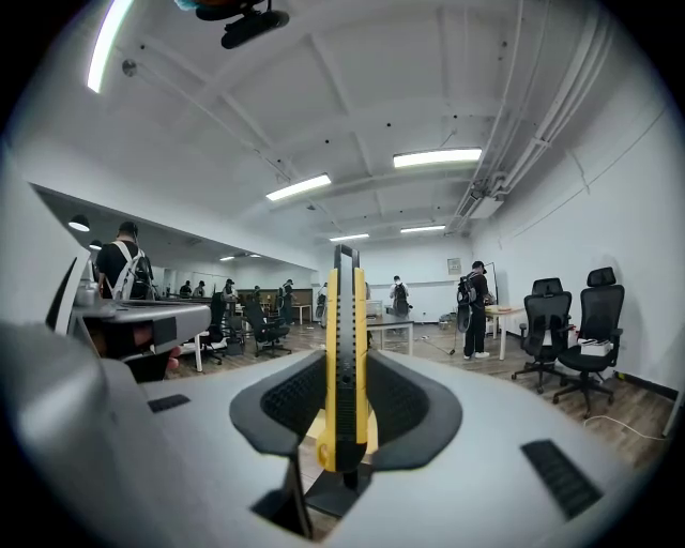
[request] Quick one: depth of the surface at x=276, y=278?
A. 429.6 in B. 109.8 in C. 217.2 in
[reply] C
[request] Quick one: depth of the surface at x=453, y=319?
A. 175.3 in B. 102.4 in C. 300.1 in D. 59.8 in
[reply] A
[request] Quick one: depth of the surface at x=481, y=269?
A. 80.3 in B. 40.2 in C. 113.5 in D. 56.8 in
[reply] A
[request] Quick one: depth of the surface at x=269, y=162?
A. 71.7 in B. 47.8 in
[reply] A
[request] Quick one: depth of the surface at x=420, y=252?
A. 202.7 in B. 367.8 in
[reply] A
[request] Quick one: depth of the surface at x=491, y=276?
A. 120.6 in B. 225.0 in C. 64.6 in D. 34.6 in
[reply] A
